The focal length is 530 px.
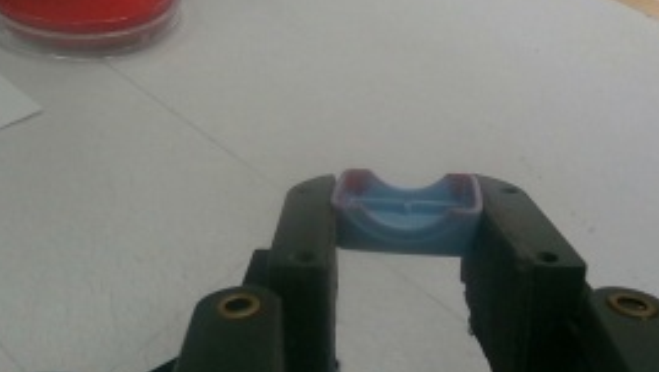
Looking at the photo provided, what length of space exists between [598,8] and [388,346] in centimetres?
29.3

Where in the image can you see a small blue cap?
[407,214]

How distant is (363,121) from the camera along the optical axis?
22.2 centimetres

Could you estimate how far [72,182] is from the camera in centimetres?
17.8

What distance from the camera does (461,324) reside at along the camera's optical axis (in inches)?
6.32

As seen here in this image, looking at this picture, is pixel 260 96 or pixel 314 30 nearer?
pixel 260 96

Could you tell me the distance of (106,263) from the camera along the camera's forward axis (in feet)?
0.519

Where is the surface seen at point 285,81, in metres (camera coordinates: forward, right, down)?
(0.233, -0.019, -0.045)

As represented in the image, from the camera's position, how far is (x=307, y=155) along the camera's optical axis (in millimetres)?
203

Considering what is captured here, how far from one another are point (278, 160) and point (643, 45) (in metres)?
0.250

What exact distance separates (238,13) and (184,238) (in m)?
0.142

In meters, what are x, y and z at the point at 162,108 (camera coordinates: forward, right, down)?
(0.209, -0.064, -0.030)

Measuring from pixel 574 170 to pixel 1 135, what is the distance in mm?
219

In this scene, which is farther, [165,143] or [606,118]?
[606,118]

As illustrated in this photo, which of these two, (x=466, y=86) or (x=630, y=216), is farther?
(x=466, y=86)

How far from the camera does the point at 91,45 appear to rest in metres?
0.220

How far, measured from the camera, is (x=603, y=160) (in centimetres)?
22.9

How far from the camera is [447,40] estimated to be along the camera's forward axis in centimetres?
28.0
